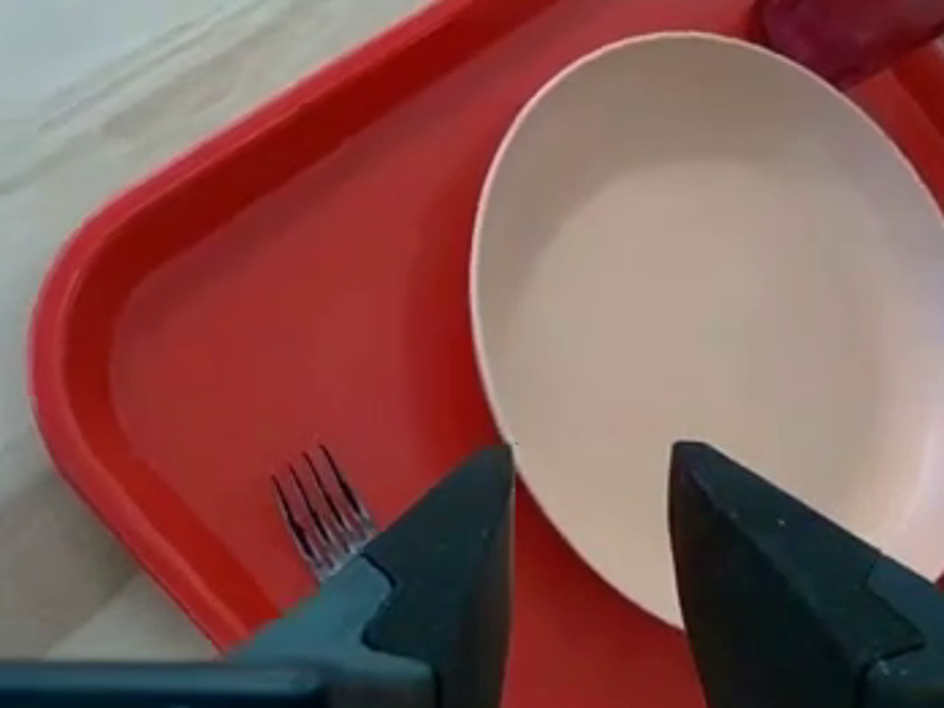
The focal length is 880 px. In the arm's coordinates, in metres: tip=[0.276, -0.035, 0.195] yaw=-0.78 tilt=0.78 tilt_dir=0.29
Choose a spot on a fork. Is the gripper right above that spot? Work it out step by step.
Fork: pixel (332, 524)
Going straight down, the gripper lands at: (287, 569)
Gap right in the image ≈ 0.014 m
Gap up in the image ≈ 0.015 m
Image right, in the arm's axes = (cos(yaw), sin(yaw)) = (cos(-0.78), sin(-0.78)) = (0.711, -0.703)
Image up, in the arm's axes = (-sin(yaw), cos(yaw)) = (0.703, 0.711)
Move = gap right × image right + gap up × image up = 0.014 × (0.711, -0.703) + 0.015 × (0.703, 0.711) = (0.020, 0.001) m
New position = tip + move = (0.276, -0.035) + (0.020, 0.001) = (0.296, -0.034) m
Length of the move = √(0.020² + 0.001²) = 0.02002 m
Lined up (within 0.02 m)? 0.02002 ≥ 0.02, so no
